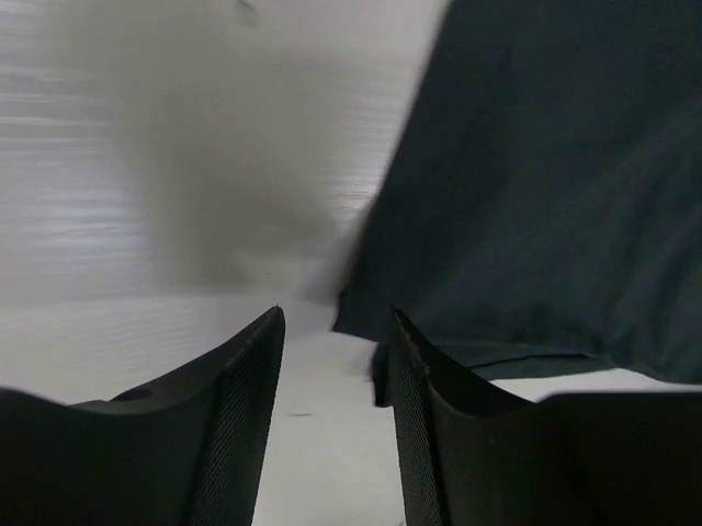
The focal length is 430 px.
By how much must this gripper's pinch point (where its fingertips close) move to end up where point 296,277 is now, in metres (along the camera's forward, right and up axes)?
(0.013, -0.014, 0.012)

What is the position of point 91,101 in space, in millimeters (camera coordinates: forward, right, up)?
(107, -66, 42)

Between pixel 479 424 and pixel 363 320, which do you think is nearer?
pixel 479 424

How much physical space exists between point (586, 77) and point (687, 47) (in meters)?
0.042

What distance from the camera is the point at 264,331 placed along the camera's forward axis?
0.387 feet

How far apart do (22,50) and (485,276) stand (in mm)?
172

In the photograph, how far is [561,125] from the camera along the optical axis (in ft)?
0.518

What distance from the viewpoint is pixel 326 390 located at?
0.207 meters

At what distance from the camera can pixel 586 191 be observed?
17.9cm

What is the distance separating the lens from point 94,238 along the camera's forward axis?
12.7 centimetres

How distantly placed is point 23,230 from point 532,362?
9.38 inches

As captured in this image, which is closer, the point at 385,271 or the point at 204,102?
the point at 204,102

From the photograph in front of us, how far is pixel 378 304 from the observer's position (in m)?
0.184

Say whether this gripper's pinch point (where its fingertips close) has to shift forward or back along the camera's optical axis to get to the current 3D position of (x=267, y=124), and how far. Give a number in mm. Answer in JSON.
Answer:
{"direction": "back", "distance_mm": 23}

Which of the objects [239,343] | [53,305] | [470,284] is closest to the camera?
[239,343]

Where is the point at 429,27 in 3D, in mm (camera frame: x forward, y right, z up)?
(126, 24, 71)

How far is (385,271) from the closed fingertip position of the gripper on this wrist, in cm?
3.6

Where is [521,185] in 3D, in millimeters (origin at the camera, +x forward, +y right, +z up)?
(168, 68, 32)

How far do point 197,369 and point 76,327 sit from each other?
7.9 cm

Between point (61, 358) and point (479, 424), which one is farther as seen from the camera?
point (61, 358)

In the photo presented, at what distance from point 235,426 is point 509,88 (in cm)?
13.5

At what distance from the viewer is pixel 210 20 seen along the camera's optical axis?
106mm

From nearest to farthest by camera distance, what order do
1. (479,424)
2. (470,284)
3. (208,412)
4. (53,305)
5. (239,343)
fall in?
(479,424)
(208,412)
(239,343)
(53,305)
(470,284)

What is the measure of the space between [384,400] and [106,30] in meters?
0.195

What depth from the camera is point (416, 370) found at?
9.1 centimetres

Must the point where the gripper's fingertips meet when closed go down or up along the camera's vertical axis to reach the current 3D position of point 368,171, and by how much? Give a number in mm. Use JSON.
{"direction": "up", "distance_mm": 49}

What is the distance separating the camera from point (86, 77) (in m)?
0.104
